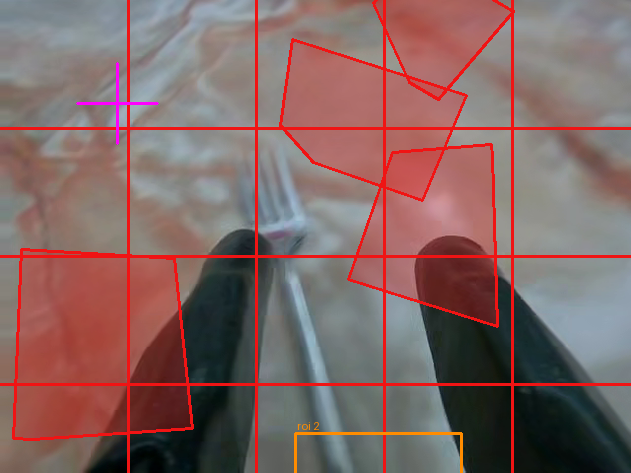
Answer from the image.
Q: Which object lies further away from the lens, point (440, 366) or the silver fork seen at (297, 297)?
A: The silver fork seen at (297, 297)
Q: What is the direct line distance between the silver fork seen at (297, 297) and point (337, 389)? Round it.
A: 0.04 m
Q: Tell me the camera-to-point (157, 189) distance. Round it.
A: 0.20 m
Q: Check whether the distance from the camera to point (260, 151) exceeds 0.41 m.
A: Nope
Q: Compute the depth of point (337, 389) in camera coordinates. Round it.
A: 0.13 m
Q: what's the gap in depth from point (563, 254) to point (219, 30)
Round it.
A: 0.15 m
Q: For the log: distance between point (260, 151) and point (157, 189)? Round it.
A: 0.06 m
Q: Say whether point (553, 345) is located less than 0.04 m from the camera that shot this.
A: Nope
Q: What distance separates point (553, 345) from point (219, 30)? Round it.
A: 0.32 m
